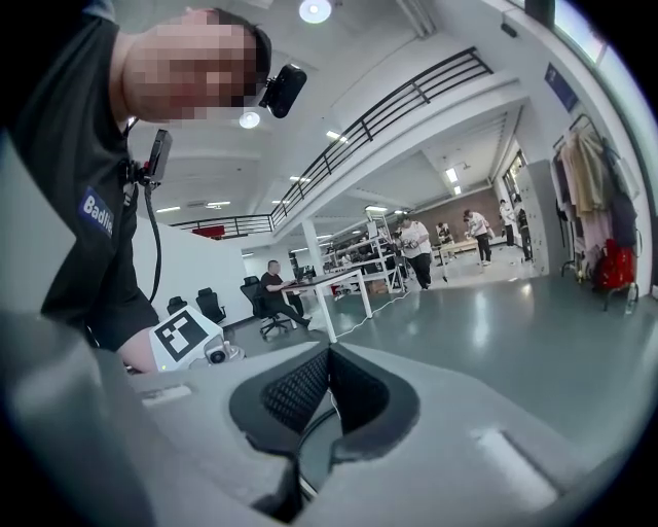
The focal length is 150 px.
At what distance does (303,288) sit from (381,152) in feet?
8.44

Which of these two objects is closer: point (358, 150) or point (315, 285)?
point (315, 285)

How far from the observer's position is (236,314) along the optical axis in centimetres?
355.4

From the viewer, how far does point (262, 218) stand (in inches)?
236.87

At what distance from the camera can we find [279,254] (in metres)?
6.45

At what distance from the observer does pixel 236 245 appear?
3934 millimetres

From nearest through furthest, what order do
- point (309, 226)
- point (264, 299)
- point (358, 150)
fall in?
point (264, 299) < point (358, 150) < point (309, 226)

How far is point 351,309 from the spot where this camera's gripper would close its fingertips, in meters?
2.73

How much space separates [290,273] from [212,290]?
3.59m

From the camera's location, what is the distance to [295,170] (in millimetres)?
5604

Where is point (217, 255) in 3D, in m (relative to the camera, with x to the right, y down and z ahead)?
(-2.952, -0.191, 3.520)

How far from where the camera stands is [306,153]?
4.90 meters

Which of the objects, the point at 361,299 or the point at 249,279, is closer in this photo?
the point at 249,279

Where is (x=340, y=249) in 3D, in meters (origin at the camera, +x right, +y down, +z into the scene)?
(0.243, -0.324, 3.696)

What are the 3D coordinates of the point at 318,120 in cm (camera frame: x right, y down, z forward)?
(-34.9, -396.1, 342.0)

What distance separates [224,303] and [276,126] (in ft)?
18.96

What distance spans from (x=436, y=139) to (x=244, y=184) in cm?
737.4

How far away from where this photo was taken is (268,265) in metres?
2.53

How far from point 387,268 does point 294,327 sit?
7.820 ft

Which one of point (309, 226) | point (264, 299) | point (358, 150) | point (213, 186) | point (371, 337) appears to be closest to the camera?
point (371, 337)

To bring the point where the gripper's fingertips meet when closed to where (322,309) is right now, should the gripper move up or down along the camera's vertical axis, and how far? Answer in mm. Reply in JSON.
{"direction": "down", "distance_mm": 452}

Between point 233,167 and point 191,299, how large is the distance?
5160 millimetres

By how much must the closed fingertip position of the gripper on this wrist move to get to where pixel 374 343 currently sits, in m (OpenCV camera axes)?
(0.454, 0.762, 1.338)

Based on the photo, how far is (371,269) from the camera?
4190 mm

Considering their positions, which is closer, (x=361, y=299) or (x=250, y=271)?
(x=361, y=299)

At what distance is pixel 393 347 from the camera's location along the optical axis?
1.28 metres

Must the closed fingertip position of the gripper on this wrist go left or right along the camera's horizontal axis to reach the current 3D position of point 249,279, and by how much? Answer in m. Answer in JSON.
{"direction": "left", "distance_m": 1.545}
